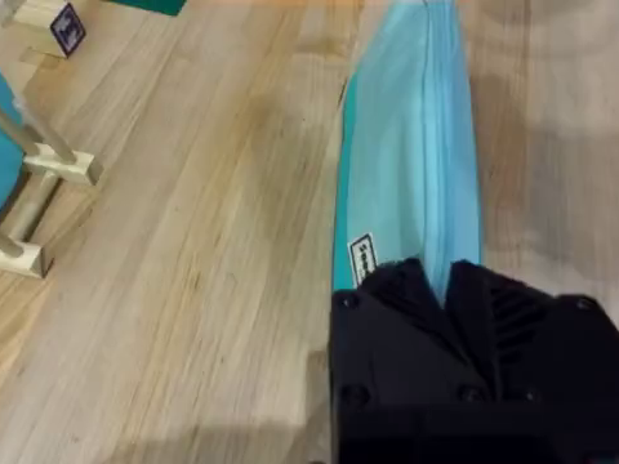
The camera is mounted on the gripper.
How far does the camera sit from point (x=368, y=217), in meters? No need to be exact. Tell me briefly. Approximately 0.21 m.
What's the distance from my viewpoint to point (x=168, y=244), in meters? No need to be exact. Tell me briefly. Somewhere near 0.29 m.
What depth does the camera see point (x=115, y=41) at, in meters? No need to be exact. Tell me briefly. Approximately 0.37 m.
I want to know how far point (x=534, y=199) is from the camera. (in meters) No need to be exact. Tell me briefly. I'd say 0.31 m.
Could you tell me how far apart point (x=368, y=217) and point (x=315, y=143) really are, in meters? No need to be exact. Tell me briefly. 0.13 m or so.
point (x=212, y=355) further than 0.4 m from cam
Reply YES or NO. NO
